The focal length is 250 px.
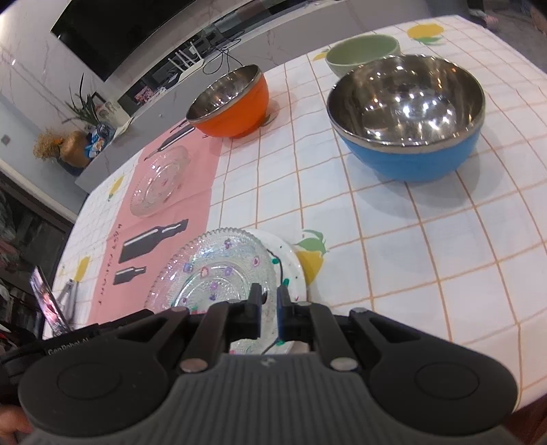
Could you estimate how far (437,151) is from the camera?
4.90 inches

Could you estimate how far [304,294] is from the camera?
18.3 centimetres

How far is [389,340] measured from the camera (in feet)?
0.231

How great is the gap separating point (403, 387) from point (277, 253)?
0.573 ft

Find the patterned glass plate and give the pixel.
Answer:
[219,270]

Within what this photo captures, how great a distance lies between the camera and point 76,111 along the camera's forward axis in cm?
149.6

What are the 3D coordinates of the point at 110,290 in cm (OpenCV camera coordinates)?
(-26.9, 10.1, 36.3)

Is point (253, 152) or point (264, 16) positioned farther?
point (264, 16)

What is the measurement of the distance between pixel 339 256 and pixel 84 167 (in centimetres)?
257.1

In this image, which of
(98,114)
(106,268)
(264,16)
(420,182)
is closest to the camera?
(420,182)

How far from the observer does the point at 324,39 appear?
113.0 centimetres

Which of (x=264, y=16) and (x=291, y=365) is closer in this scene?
(x=291, y=365)

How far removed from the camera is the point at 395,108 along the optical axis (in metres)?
0.185

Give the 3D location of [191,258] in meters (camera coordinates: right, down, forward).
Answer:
(-0.067, 0.024, 0.212)

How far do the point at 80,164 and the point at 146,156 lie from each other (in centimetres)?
201.7

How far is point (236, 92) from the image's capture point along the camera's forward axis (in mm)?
354

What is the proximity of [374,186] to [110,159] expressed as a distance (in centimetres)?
222.5

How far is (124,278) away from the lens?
1.159 ft
